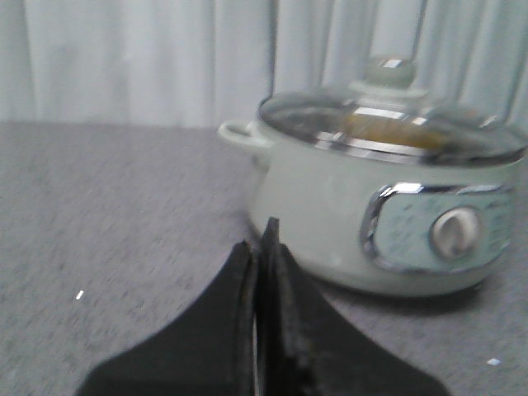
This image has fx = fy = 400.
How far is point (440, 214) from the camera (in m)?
0.284
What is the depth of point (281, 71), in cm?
78.1
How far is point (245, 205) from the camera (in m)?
0.491
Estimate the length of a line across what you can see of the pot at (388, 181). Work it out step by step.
Actual size ≈ 19.1 cm
Edges: (353, 83), (429, 294)
Apparent size = √((429 − 353)² + (294 − 83)²) = 224 px
